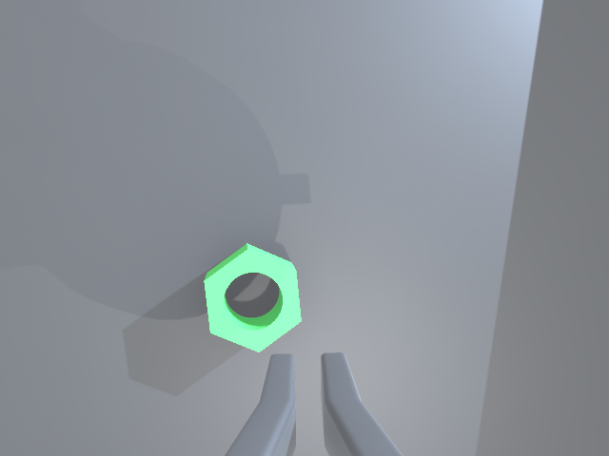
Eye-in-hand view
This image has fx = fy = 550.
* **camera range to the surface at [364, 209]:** 210 mm
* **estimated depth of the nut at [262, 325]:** 197 mm
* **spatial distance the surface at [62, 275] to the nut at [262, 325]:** 75 mm
